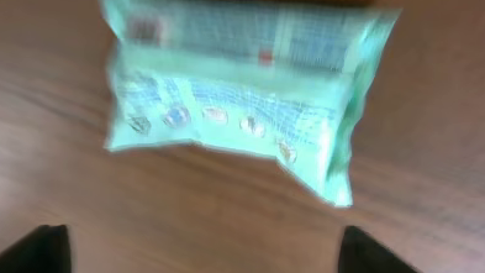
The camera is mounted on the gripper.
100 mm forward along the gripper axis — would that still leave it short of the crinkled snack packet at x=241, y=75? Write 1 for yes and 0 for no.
0
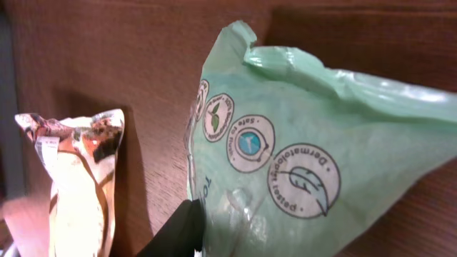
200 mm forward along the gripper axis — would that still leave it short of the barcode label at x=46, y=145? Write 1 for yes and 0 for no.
0
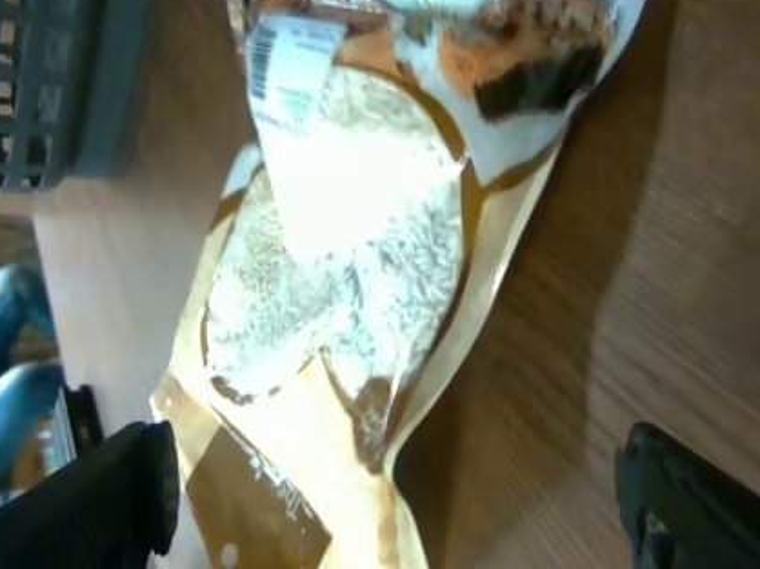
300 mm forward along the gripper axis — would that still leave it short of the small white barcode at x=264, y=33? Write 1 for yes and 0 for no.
0
